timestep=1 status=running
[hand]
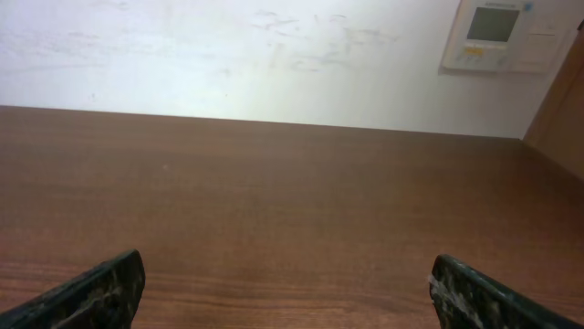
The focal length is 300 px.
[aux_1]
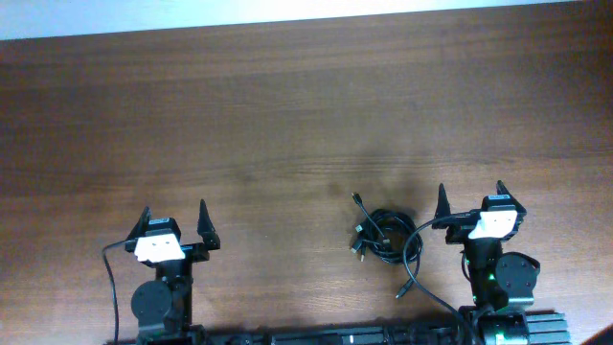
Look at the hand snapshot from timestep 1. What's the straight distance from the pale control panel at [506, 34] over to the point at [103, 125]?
They're about 0.765 m apart.

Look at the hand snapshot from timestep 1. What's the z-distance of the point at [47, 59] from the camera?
Estimated at 0.550 m.

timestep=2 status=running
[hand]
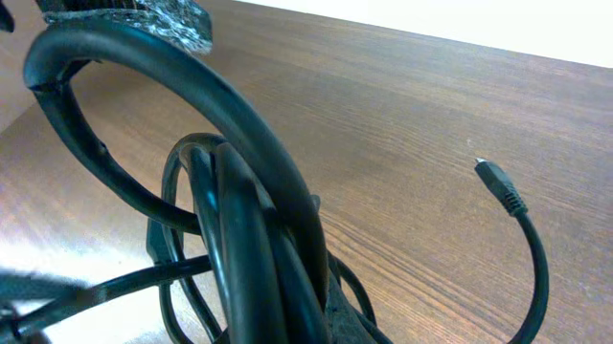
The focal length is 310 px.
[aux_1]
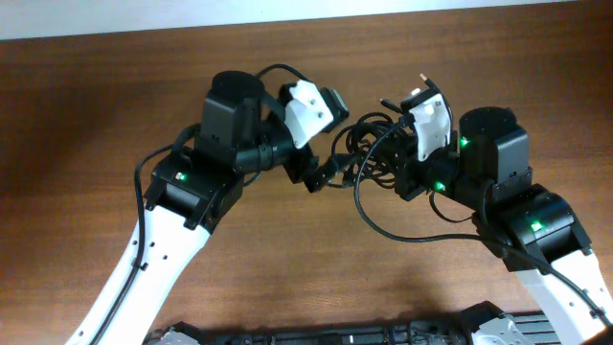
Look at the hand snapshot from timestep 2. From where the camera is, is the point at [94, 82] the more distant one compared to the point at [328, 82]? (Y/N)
Y.

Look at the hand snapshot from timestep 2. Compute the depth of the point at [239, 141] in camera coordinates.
Estimated at 0.064 m.

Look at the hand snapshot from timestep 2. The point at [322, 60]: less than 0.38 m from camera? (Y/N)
N.

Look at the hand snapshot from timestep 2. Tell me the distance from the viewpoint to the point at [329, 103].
0.531 m, roughly.

